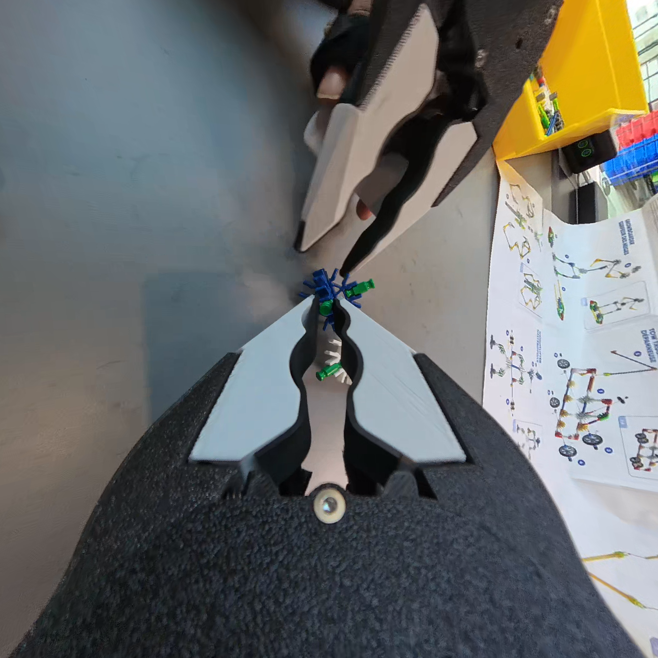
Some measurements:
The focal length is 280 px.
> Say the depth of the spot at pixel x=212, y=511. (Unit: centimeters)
5.1 cm or so.
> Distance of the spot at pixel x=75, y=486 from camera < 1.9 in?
Nope.
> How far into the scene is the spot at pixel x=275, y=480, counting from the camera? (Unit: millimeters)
The camera is 73 mm from the spot at pixel x=275, y=480.
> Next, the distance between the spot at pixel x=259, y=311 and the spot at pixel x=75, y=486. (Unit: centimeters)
I'd say 10.6 cm.
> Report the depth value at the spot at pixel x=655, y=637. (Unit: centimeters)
It's roughly 25.3 cm from the lens.
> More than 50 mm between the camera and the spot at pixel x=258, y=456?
Yep.
